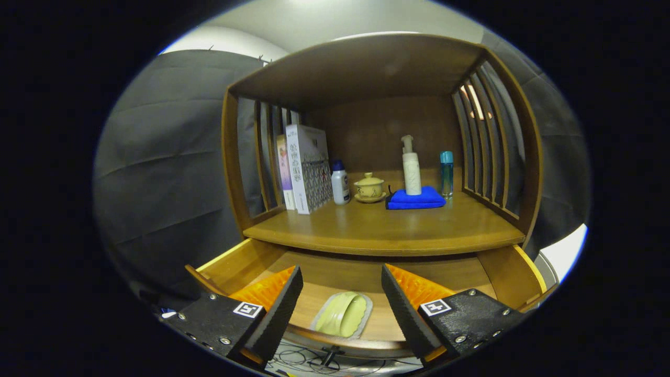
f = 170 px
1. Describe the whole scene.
A wooden cabinet with slatted sides has books, several bottles, a small lidded pot and a folded blue cloth on its shelf. Below the shelf, an open drawer contains a pale green rounded object. Two black and orange gripper jaws reach in from the bottom of the view, and dark grey fabric hangs around the cabinet.
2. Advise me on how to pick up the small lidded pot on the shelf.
Grip it gently around the body and keep it upright, since the lid could slip off.
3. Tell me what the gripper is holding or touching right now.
Nothing; its jaws are open and empty.
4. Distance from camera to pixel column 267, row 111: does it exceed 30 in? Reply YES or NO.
NO.
